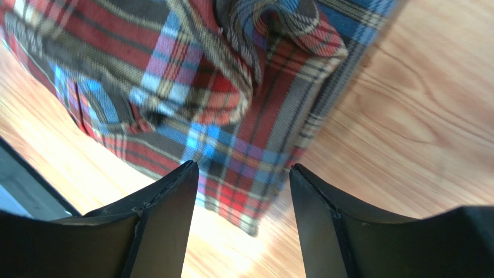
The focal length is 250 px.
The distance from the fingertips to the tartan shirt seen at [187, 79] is 6.2 cm.
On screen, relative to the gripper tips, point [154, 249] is lower.
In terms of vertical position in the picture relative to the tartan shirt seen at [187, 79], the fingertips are further down.
